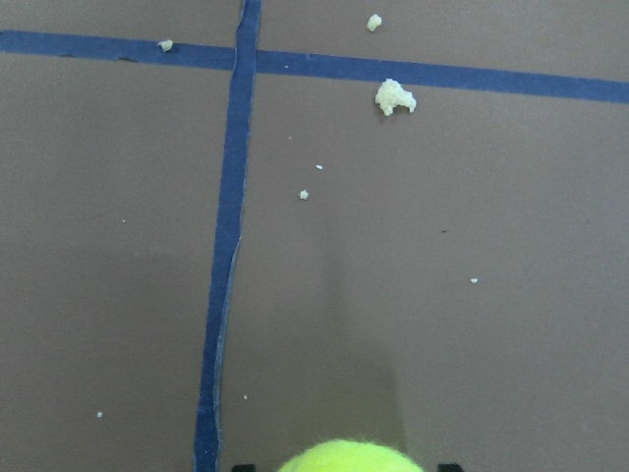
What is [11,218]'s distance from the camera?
0.571 feet

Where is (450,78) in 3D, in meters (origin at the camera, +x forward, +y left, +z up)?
(0.189, -0.056, 0.066)

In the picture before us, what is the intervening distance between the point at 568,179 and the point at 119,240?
180 millimetres

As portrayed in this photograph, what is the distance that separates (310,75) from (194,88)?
0.047 meters

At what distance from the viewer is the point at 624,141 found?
188 mm

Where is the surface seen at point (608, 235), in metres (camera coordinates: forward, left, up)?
(0.182, -0.118, 0.001)

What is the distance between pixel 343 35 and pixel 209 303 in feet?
0.399

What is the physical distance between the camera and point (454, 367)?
17.2 cm

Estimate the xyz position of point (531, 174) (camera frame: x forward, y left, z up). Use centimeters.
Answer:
(18.4, -8.8, 2.6)

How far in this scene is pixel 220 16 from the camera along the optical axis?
0.189 meters

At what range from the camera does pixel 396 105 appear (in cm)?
18.4

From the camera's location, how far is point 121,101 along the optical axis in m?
0.182

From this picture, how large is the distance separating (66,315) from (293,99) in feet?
0.394

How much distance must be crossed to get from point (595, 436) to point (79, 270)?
0.671ft

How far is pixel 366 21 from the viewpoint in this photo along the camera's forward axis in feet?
0.627

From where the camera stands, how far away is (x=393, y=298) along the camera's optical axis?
175 mm

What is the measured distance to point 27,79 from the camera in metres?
0.182

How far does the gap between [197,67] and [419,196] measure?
0.341 ft
